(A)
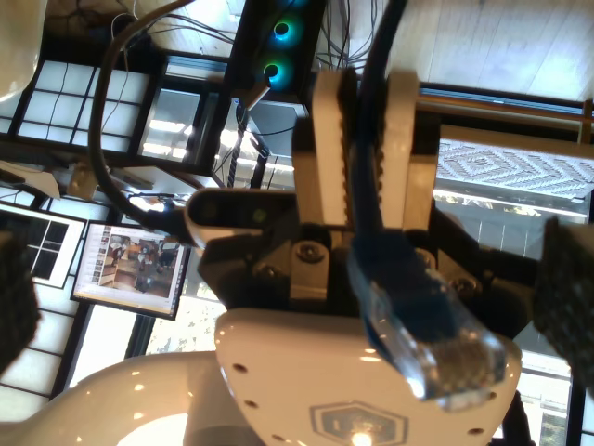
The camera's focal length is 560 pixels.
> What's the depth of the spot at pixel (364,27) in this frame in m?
2.0
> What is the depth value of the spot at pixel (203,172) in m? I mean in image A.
1.8
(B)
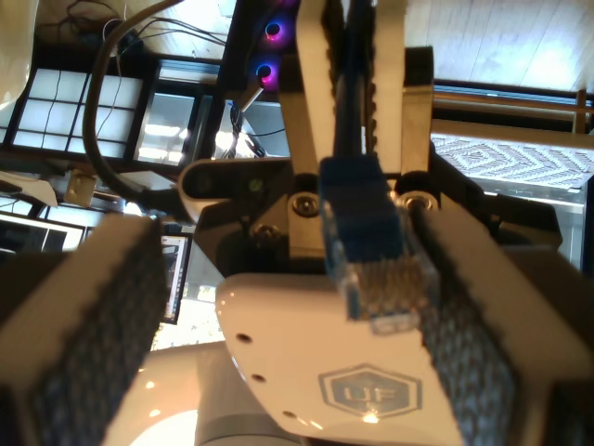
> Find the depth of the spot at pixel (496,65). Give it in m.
2.1
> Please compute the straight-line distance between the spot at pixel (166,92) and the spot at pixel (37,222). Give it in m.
0.8
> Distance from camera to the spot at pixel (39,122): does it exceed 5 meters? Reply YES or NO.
NO
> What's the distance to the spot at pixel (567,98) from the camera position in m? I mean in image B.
2.2
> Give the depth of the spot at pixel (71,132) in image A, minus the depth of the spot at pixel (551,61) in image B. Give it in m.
0.5
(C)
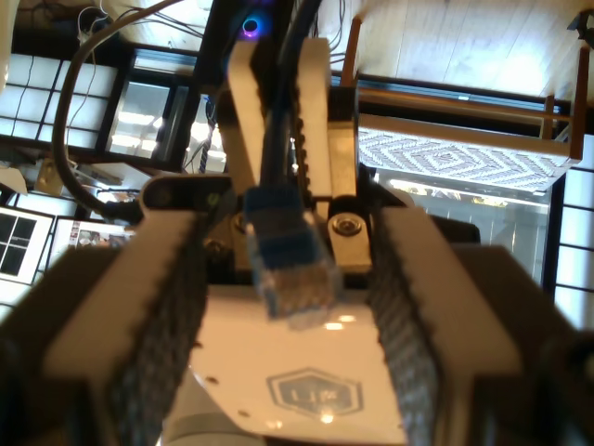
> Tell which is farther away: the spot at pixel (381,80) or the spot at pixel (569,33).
spot at pixel (381,80)
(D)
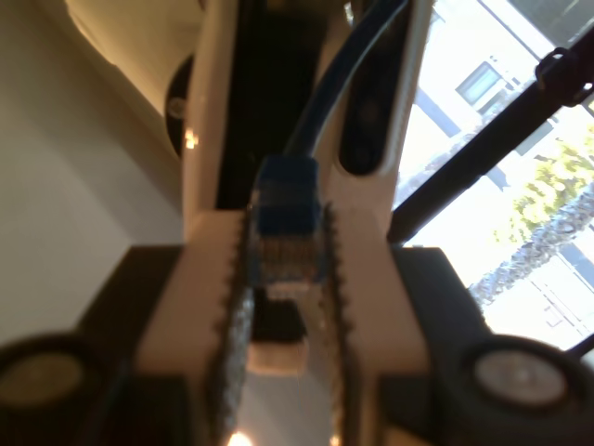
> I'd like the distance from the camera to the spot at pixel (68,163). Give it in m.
2.2
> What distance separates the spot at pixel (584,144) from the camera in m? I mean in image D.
2.2
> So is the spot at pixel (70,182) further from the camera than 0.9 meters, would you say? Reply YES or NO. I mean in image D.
YES
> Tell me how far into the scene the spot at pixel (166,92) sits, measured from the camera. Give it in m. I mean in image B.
2.6
